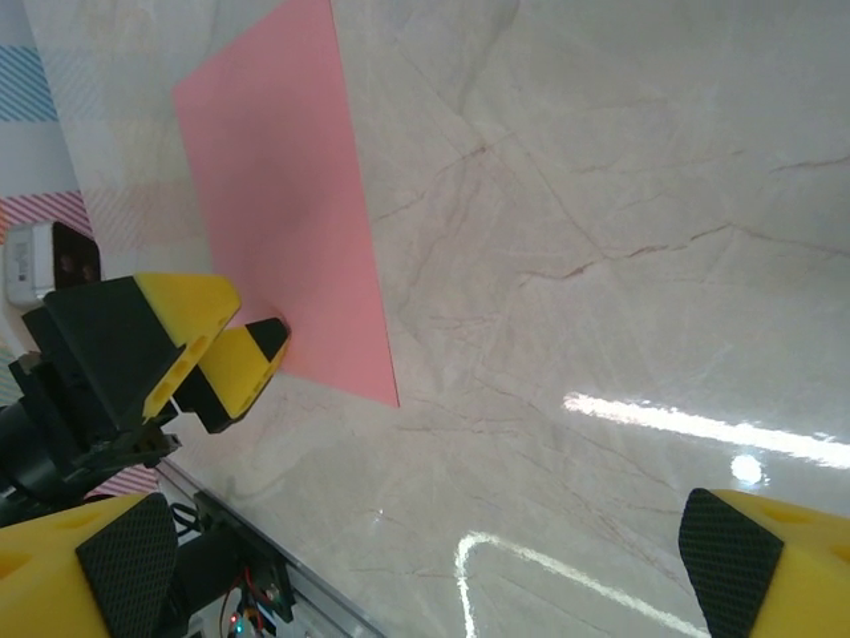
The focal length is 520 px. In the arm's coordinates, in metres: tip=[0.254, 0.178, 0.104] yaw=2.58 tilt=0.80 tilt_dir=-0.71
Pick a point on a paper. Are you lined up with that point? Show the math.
Paper: pixel (286, 200)
Where the gripper would land, going straight down: (655, 357)
Offset right in the picture ≈ -0.206 m
Offset up in the picture ≈ 0.030 m
Picture right, in the arm's axes = (cos(yaw), sin(yaw)) = (cos(2.58), sin(2.58)) = (-0.846, 0.533)
Picture up, in the arm's axes = (-sin(yaw), cos(yaw)) = (-0.533, -0.846)
Move = offset right · picture right + offset up · picture up = -0.206 · (-0.846, 0.533) + 0.030 · (-0.533, -0.846) = (0.158, -0.135) m
Target = tip + move = (0.254, 0.178) + (0.158, -0.135) = (0.412, 0.043) m
Length of the move = √(0.158² + (-0.135)²) = 0.208 m
Lined up (within 0.02 m)? 0.208 ≥ 0.02, so no
